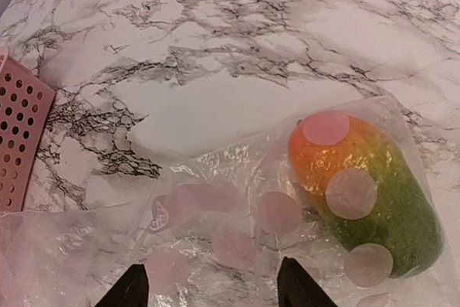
how far ahead along the gripper direction is the pink basket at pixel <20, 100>
[inches] Answer in JSON. -> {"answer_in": 6.2}
how far ahead along the gripper direction is the orange-and-green fake fruit at pixel <354, 173>
[inches] Answer in JSON. -> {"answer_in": 1.4}
How far sideways must you move the gripper to be aligned with the orange-and-green fake fruit at pixel <354, 173> (inches)? Answer in JSON. Positive means right. -> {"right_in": 2.8}
